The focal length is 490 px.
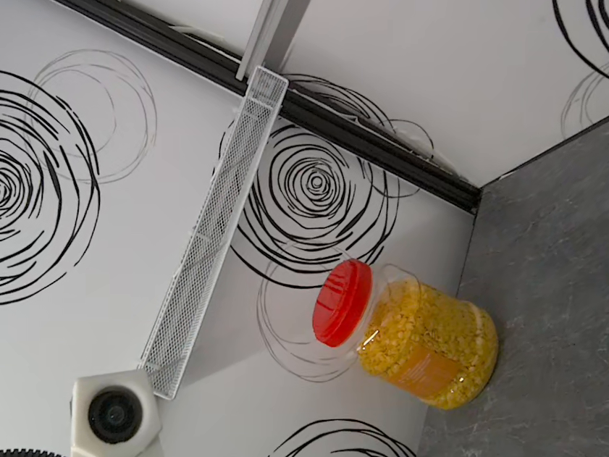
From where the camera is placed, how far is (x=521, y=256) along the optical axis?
0.673 metres

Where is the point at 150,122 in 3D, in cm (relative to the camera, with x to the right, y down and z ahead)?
(-24.1, -15.0, 74.6)

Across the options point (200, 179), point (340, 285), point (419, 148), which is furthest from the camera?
point (419, 148)

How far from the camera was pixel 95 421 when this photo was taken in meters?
0.179

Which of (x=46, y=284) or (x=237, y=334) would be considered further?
(x=237, y=334)

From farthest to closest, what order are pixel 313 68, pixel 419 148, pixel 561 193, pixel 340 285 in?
pixel 419 148
pixel 313 68
pixel 561 193
pixel 340 285

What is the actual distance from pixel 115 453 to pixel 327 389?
58.2 centimetres

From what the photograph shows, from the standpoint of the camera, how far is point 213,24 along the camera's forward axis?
29.70 inches

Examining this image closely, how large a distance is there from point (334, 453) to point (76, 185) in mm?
529

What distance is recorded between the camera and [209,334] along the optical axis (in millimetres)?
688

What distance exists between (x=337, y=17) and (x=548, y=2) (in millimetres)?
244

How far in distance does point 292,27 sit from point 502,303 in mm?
455

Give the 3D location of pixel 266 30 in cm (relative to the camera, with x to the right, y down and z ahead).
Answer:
(-5.7, -24.3, 68.4)

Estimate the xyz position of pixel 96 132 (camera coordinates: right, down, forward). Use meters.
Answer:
(-0.315, -0.133, 0.711)

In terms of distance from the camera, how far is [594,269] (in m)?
0.557

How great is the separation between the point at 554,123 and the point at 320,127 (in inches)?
12.81

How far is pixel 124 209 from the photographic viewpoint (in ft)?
2.274

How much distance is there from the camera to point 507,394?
1.897ft

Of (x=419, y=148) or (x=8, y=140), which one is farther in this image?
(x=419, y=148)

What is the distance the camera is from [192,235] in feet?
2.170

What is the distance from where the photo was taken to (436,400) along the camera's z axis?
0.629 m

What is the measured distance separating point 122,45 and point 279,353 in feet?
1.668

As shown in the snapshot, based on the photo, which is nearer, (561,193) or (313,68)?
(561,193)
